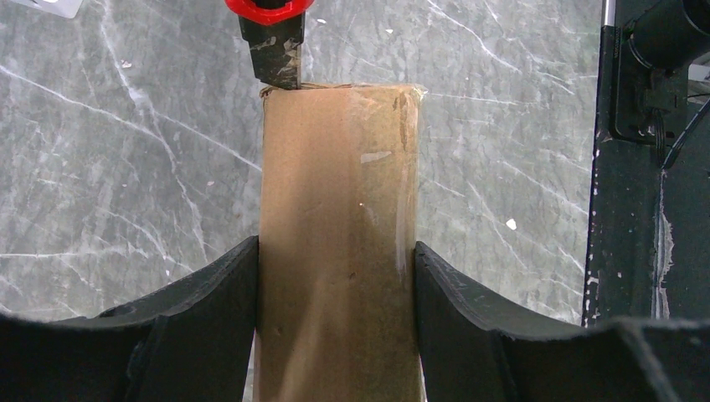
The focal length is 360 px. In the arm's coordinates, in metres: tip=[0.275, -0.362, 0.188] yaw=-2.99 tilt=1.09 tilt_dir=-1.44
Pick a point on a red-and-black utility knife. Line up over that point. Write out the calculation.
Red-and-black utility knife: pixel (272, 18)
Going straight down, the gripper lands at: (339, 245)
Gap right in the picture ≈ -0.022 m
Gap up in the picture ≈ 0.069 m
Picture right, in the arm's axes = (cos(yaw), sin(yaw)) = (cos(-2.99), sin(-2.99)) = (-0.989, -0.151)
Picture up, in the arm's axes = (-sin(yaw), cos(yaw)) = (0.151, -0.989)
Move = gap right · picture right + gap up · picture up = -0.022 · (-0.989, -0.151) + 0.069 · (0.151, -0.989) = (0.032, -0.065) m
New position = tip + move = (0.275, -0.362) + (0.032, -0.065) = (0.307, -0.427) m
Length of the move = √(0.032² + (-0.065)²) = 0.072 m
Lined up to begin with (within 0.02 m)? 0.072 ≥ 0.02, so no
